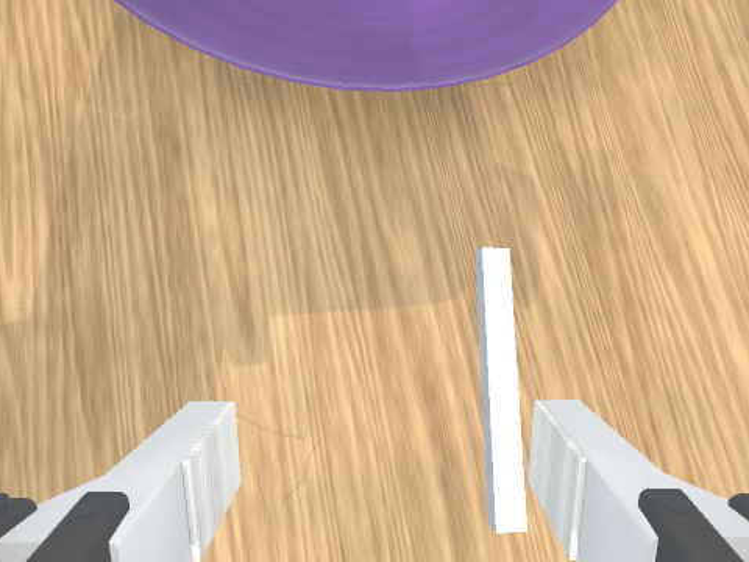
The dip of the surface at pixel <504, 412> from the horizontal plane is 0°.
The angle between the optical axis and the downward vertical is 11°.
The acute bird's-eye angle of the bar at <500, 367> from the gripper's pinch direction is 90°.
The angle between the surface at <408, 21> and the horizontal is 13°.
